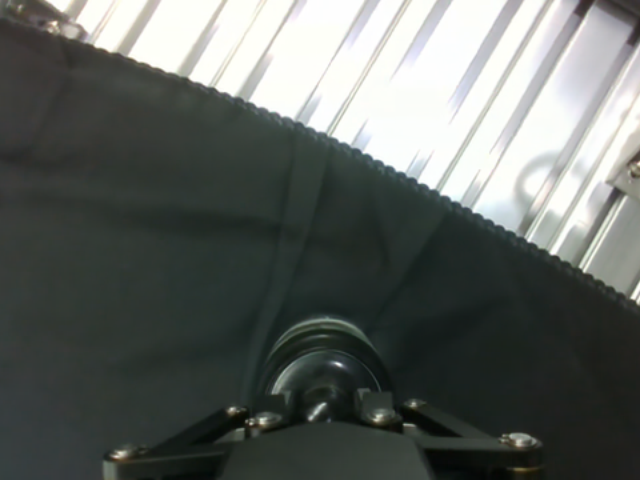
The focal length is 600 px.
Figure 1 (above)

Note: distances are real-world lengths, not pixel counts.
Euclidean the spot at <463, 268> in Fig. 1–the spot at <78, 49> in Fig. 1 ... 274 mm
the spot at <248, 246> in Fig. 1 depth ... 375 mm
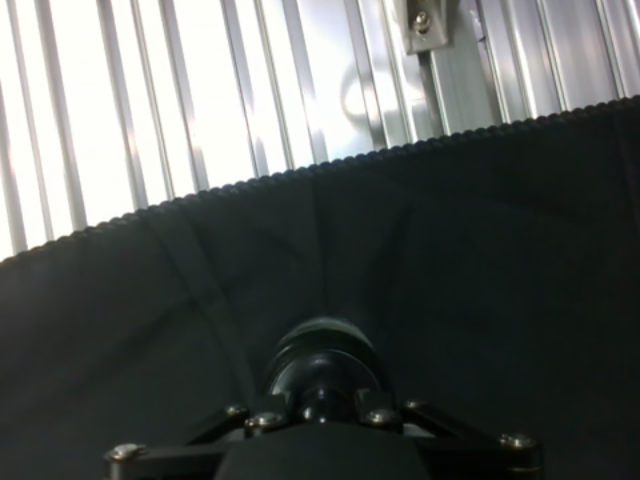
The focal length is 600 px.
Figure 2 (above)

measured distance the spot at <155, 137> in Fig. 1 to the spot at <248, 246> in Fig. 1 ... 88 mm
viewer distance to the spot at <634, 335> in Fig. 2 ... 379 mm
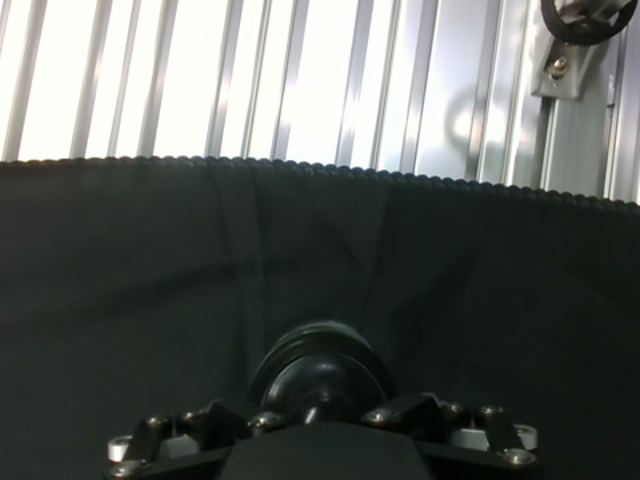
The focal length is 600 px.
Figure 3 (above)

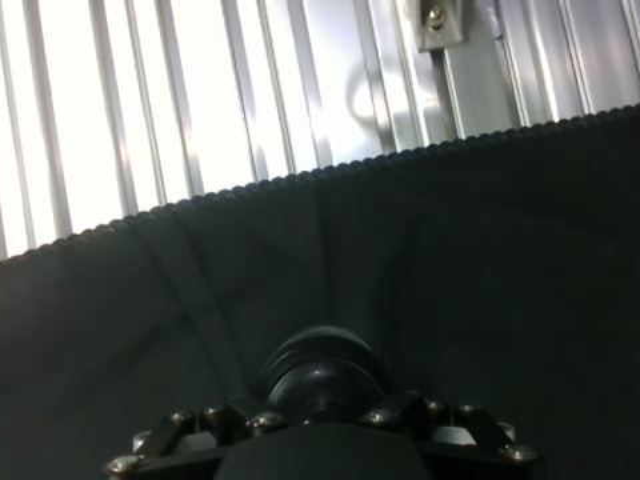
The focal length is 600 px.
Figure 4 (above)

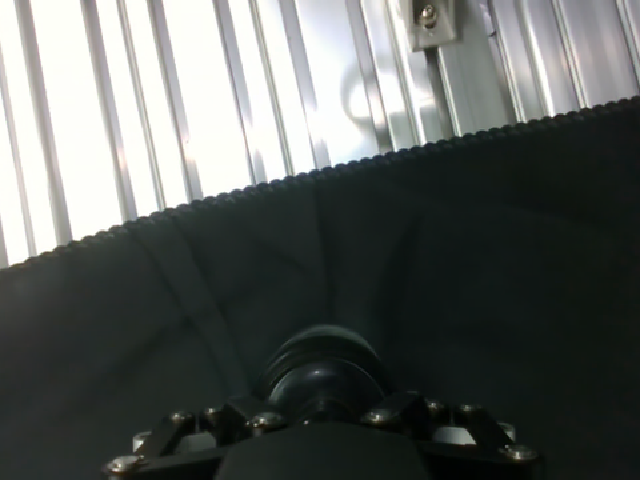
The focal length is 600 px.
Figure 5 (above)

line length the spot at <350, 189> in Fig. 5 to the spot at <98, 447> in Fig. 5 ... 206 mm
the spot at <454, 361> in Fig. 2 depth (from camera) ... 379 mm
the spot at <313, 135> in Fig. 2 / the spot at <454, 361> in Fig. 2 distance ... 169 mm
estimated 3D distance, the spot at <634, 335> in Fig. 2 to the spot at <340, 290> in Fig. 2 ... 188 mm
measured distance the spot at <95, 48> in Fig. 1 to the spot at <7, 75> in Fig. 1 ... 56 mm
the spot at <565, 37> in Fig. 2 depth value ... 390 mm
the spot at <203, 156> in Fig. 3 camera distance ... 362 mm
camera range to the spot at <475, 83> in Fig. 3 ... 368 mm
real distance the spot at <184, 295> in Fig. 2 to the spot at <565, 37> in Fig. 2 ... 295 mm
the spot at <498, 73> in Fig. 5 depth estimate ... 365 mm
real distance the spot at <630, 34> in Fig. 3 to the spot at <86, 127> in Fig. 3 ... 338 mm
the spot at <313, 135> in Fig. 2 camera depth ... 387 mm
